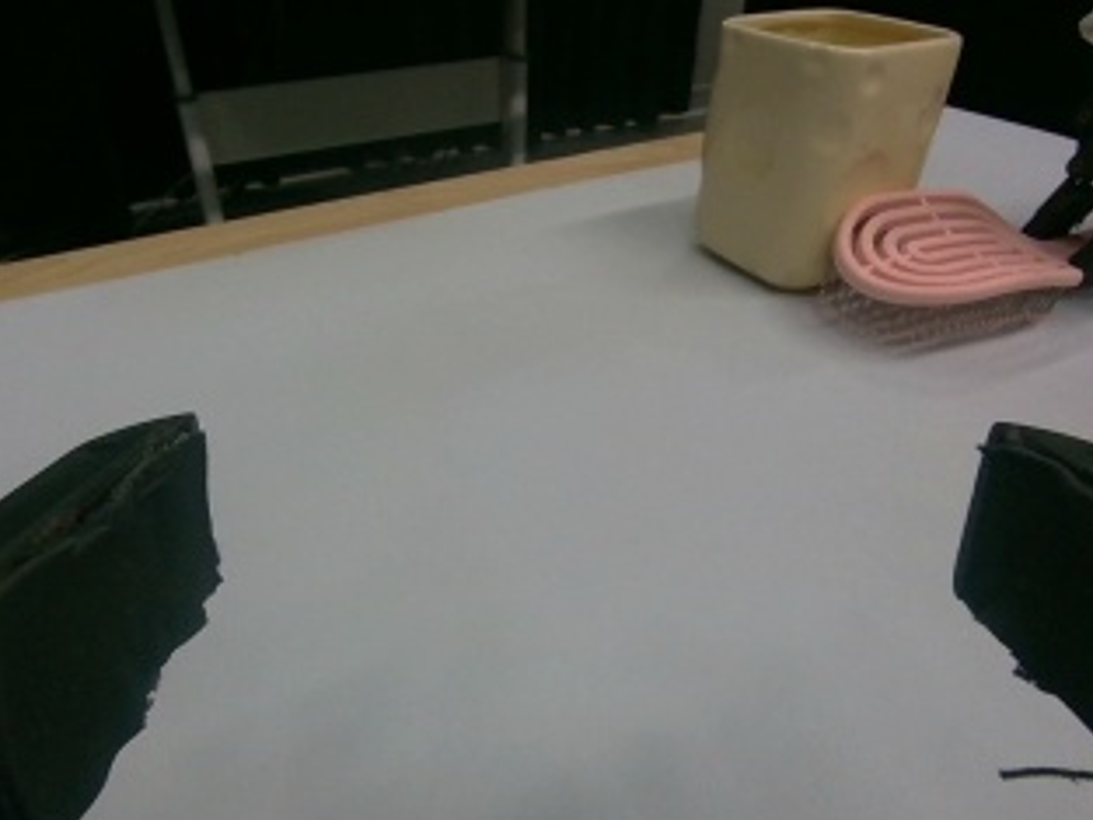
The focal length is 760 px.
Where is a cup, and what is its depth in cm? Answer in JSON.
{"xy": [836, 78], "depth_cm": 30.4}
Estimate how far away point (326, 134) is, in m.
1.713
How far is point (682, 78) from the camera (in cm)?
250.4
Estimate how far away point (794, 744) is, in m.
0.184
